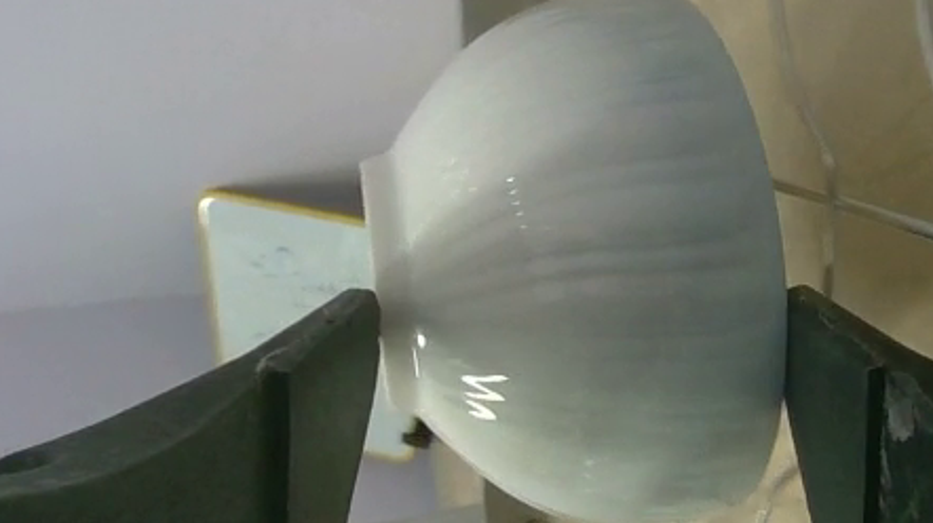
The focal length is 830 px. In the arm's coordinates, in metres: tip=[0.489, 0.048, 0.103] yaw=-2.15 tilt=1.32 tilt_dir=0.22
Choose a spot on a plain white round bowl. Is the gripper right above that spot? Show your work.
Plain white round bowl: pixel (573, 205)
Spot straight below the gripper: (577, 305)
Error right in the picture ≈ 0.020 m
Error up in the picture ≈ 0.020 m
Picture right, in the arm's axes = (cos(yaw), sin(yaw)) = (cos(-2.15), sin(-2.15)) = (-0.547, -0.837)
Picture up, in the arm's axes = (-sin(yaw), cos(yaw)) = (0.837, -0.547)
Move = error right × picture right + error up × picture up = 0.020 × (-0.547, -0.837) + 0.020 × (0.837, -0.547) = (0.006, -0.028) m
Goal = tip + move = (0.489, 0.048) + (0.006, -0.028) = (0.495, 0.020) m
Distance to move = √(0.006² + (-0.028)²) = 0.029 m
Lined up (within 0.02 m)? 0.029 ≥ 0.02, so no
